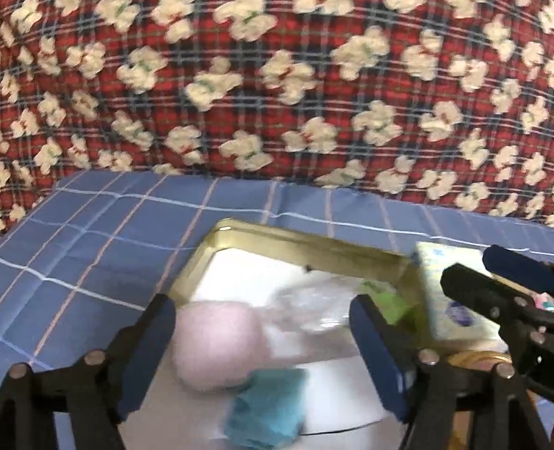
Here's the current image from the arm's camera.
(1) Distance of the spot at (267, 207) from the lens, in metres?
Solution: I'd estimate 0.401 m.
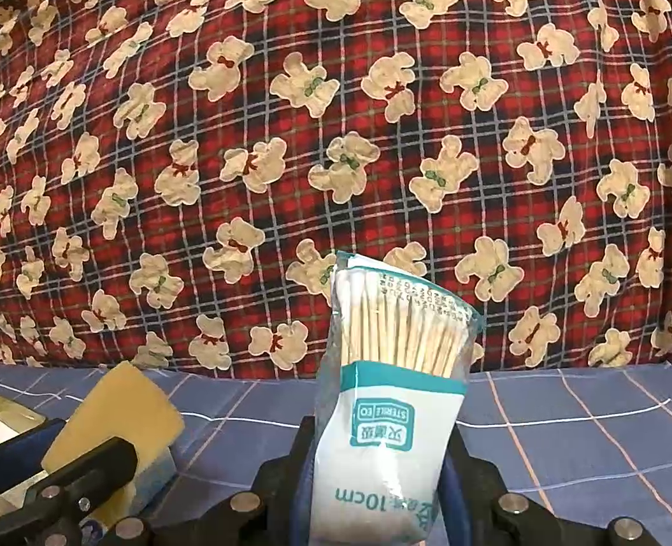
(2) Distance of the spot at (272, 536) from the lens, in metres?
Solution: I'd estimate 0.066 m.
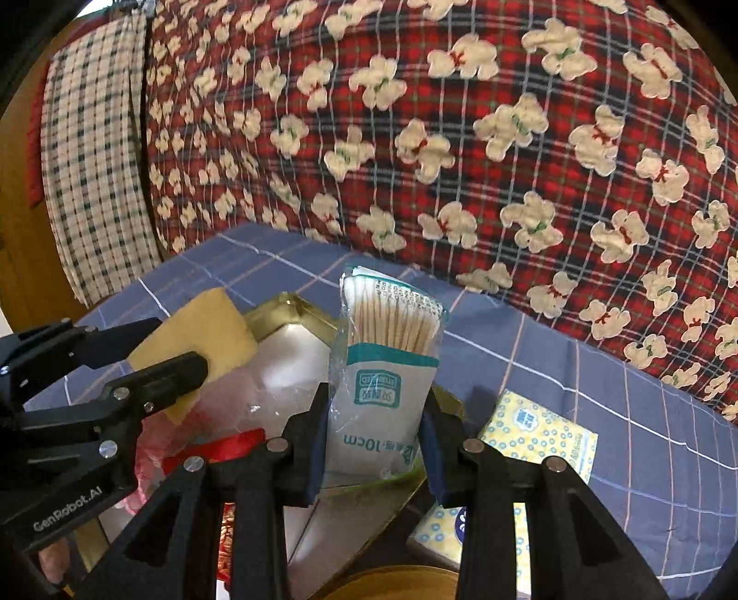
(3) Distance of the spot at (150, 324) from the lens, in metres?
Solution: I'd estimate 0.121 m.
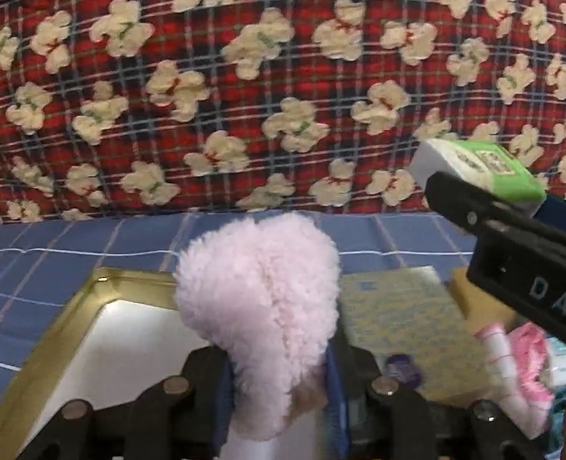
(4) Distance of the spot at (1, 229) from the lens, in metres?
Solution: I'd estimate 0.413 m.
